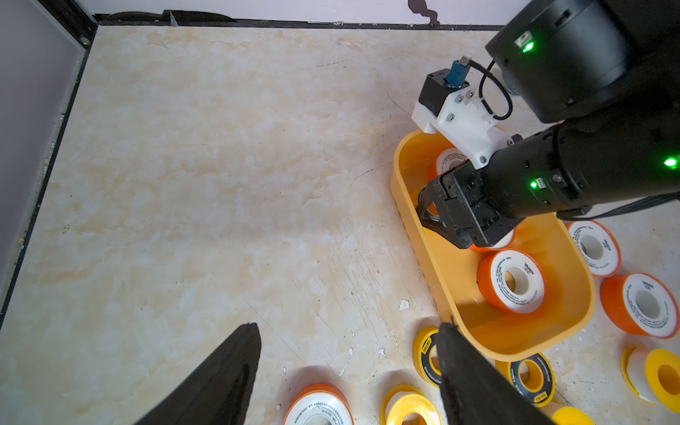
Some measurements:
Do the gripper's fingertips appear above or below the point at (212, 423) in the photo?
above
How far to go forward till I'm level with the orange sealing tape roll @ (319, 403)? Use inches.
about 2.4 inches
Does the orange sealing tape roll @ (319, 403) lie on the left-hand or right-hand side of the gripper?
left
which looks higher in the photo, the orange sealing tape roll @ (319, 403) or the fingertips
the fingertips
